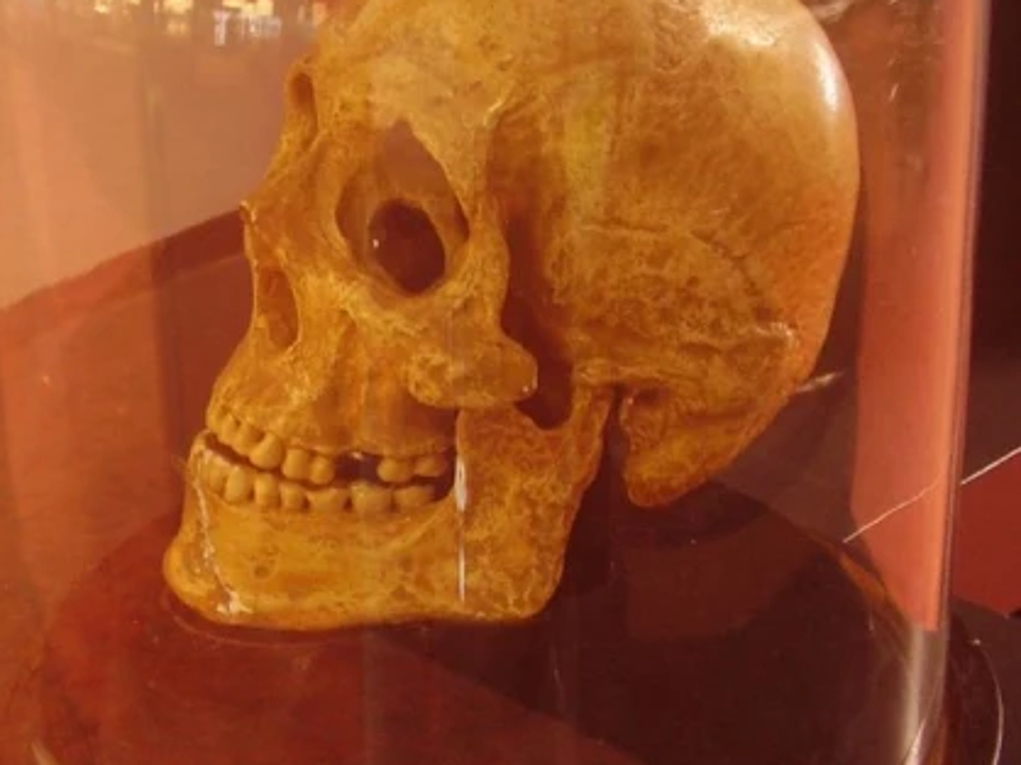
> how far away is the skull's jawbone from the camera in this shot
804mm
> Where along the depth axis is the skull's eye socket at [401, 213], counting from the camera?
815mm
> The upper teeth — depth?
804mm
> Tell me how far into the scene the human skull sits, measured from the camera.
785mm
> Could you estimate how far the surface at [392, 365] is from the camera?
792mm
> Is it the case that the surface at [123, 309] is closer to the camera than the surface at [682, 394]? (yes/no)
No
